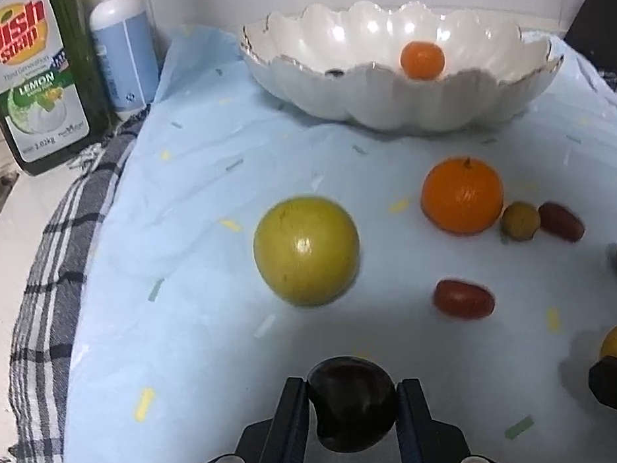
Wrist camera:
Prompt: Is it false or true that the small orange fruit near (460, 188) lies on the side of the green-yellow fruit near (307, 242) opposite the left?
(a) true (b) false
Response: (a) true

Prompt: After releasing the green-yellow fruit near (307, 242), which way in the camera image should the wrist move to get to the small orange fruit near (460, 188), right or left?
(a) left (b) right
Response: (b) right

